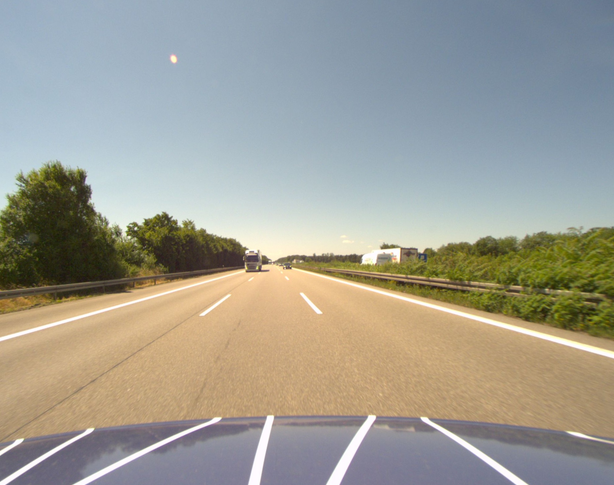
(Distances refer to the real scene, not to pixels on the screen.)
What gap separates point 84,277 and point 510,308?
73.3 feet

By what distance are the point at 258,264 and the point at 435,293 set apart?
137 ft

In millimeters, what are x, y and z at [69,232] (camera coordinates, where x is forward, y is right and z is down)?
(17148, -14888, -647)

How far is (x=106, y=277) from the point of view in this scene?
20.2 meters

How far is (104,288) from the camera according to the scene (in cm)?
1641

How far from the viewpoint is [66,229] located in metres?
16.6

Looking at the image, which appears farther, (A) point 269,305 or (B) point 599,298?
(A) point 269,305

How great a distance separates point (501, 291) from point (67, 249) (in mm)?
21659

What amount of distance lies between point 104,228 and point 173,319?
18.4 m

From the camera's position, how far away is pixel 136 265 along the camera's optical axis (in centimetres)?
2743

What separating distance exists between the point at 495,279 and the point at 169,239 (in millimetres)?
33999

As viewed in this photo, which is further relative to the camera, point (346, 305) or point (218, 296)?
point (218, 296)

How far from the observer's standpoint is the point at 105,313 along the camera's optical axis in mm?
10060

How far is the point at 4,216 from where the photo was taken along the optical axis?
560 inches

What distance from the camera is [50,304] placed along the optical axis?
11.7 meters

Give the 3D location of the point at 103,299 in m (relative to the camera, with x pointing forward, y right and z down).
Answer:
(14.20, -10.59, 2.94)

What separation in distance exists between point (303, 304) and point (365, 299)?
9.24ft

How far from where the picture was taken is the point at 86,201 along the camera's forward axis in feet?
60.1

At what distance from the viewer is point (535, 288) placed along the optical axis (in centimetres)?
786

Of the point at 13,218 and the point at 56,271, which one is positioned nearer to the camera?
the point at 13,218

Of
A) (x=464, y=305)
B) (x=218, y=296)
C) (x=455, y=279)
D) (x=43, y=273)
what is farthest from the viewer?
(x=43, y=273)

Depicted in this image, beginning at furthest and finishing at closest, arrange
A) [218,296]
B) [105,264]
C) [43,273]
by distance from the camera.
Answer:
[105,264], [43,273], [218,296]

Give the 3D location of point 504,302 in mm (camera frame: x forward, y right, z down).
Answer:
(8865, 5310, 1691)
